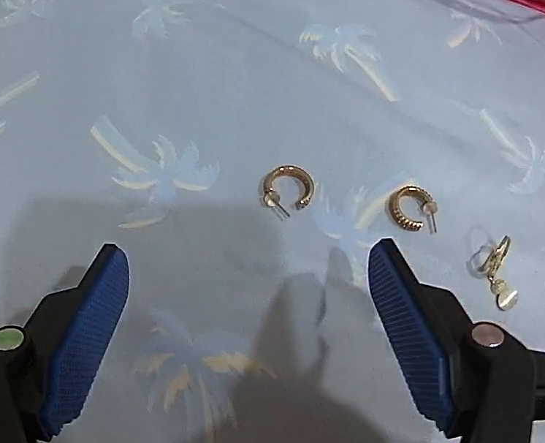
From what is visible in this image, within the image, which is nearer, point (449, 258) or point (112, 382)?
point (112, 382)

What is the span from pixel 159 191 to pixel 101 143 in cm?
3.2

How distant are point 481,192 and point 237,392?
0.408 feet

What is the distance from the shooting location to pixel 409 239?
0.16m

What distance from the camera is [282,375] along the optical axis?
136mm

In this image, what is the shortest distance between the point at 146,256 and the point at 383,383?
0.09 meters

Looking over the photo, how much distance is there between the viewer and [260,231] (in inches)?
6.16

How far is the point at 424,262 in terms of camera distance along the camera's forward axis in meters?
0.16

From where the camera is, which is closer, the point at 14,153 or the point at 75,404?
the point at 75,404

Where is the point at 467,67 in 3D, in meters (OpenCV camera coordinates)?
(0.105, -0.076, 0.211)

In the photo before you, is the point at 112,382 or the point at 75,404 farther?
the point at 112,382

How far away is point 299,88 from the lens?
188mm

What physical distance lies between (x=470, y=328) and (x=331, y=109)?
0.12m

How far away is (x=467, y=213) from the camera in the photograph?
17.1 centimetres

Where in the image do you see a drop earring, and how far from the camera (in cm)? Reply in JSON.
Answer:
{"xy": [494, 268], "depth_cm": 16.1}

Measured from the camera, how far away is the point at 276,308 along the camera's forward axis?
145 millimetres

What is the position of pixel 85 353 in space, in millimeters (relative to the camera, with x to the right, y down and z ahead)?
(-39, 30, 89)

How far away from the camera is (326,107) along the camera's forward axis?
7.29 inches
